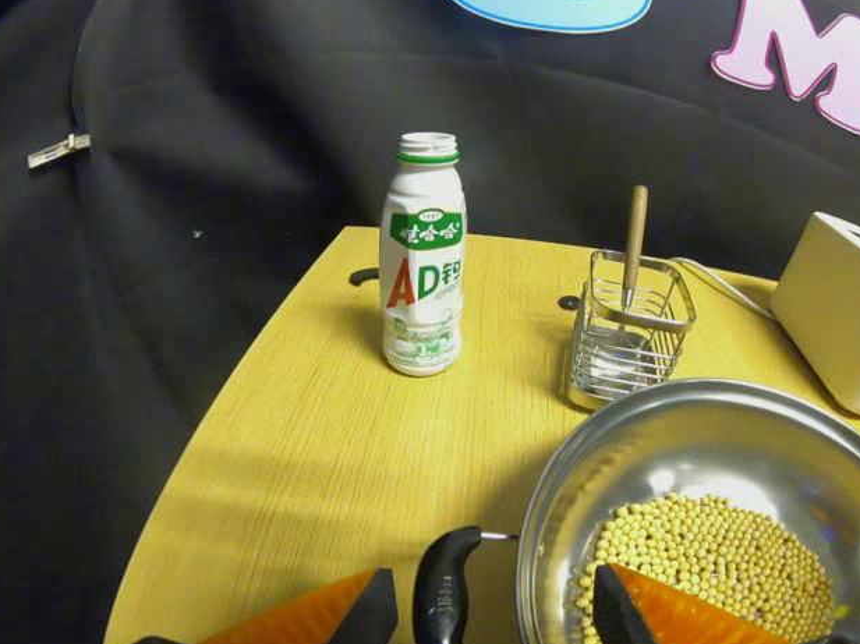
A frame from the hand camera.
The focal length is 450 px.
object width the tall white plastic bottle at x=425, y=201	2in
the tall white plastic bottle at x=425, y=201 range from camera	10in
